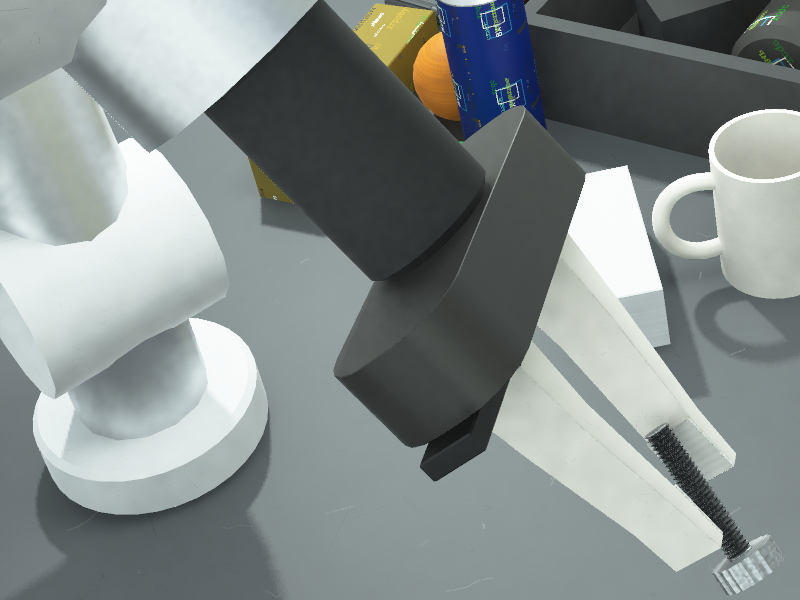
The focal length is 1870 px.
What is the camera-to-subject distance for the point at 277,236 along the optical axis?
47.21 inches

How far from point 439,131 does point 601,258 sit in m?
0.592

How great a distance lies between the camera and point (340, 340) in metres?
1.112

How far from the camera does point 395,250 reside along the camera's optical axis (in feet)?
1.537

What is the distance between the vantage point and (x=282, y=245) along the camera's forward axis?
1.191 meters

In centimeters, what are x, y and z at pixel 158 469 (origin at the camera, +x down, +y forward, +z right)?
(9.2, 101.3, -13.1)

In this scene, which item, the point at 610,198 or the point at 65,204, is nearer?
the point at 65,204

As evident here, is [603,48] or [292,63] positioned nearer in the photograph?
[292,63]

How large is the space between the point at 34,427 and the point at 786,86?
1.566 feet

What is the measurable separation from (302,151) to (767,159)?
0.664 meters

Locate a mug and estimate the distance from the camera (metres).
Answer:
[747, 204], 1.026 metres

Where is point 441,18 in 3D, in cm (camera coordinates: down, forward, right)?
(-17.2, 113.9, 2.5)

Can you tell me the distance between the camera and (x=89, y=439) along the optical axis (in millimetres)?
1038

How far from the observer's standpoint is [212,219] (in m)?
1.226

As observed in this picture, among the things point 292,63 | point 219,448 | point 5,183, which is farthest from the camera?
point 219,448

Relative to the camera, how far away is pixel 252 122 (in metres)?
0.459

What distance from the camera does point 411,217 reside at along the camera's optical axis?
0.465 metres

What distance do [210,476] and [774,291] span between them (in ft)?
1.098
